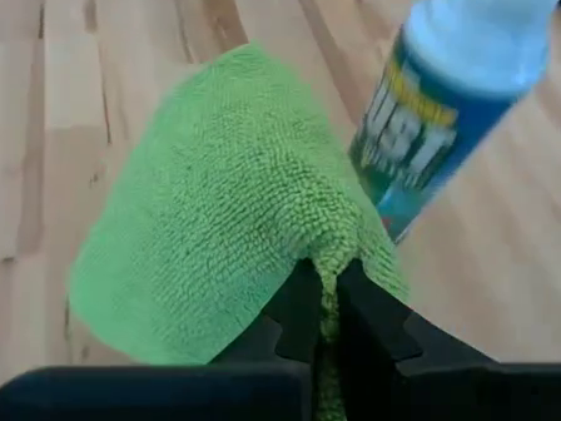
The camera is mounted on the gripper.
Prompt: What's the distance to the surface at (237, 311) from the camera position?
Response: 12.2 cm.

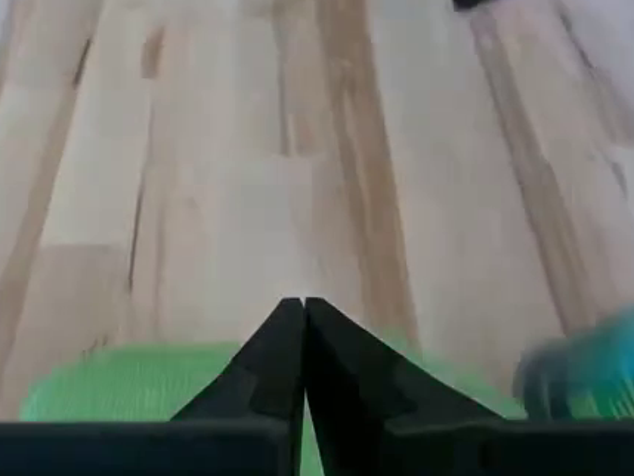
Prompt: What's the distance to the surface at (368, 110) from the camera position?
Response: 28.4 cm.

